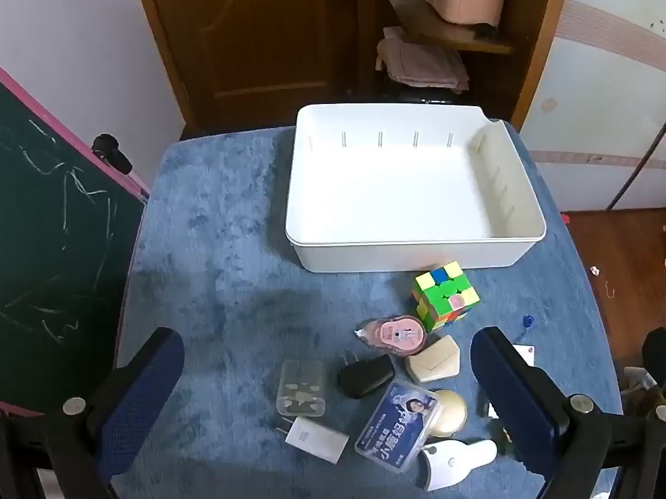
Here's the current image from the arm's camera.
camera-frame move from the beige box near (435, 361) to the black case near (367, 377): 7.4 centimeters to the left, 1.3 centimeters down and 0.1 centimeters back
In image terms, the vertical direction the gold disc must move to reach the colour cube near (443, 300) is up.
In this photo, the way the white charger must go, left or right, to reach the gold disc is right.
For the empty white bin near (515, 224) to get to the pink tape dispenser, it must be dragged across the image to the left.
